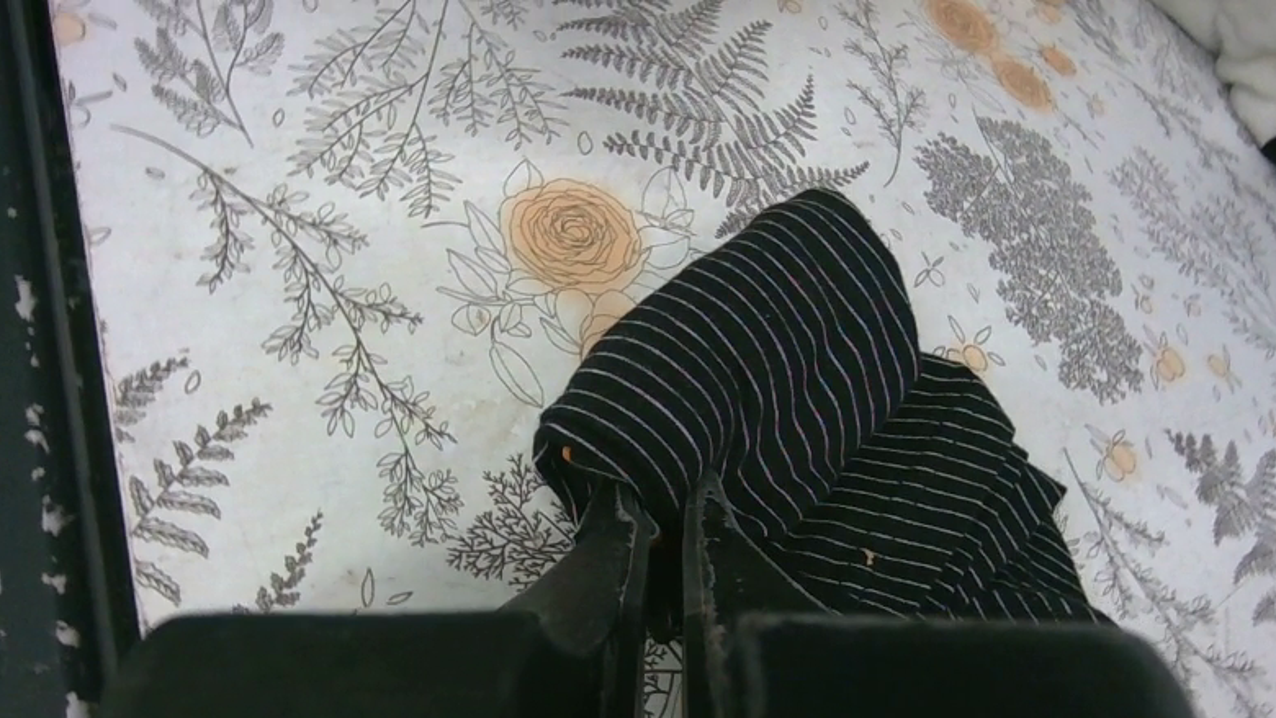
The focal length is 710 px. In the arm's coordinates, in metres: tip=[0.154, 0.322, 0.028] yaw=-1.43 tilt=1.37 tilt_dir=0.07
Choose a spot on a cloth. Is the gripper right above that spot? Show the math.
Cloth: pixel (761, 380)
Where the gripper would land: (665, 487)
Offset right in the picture: about 0.016 m
Offset up in the picture: about 0.020 m
Picture right, in the arm's axes = (cos(yaw), sin(yaw)) = (cos(-1.43), sin(-1.43)) = (0.140, -0.990)
Picture up, in the arm's axes = (-sin(yaw), cos(yaw)) = (0.990, 0.140)
Move = offset right * picture right + offset up * picture up = 0.016 * (0.140, -0.990) + 0.020 * (0.990, 0.140) = (0.022, -0.013) m
Target = tip + move = (0.154, 0.322) + (0.022, -0.013) = (0.176, 0.309) m
Length of the move = sqrt(0.022^2 + (-0.013)^2) = 0.026 m
Lined up (within 0.02 m)? 0.026 >= 0.02, so no
